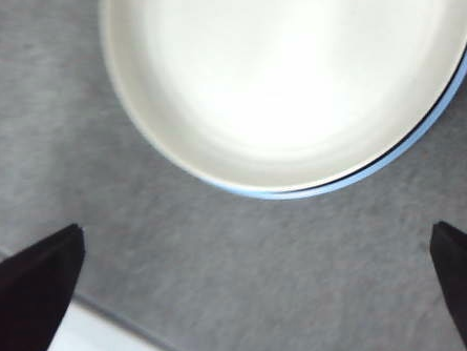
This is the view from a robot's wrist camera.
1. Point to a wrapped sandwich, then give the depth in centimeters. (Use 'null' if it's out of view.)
null
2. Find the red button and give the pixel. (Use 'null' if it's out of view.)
null
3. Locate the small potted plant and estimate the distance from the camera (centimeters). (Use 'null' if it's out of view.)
null
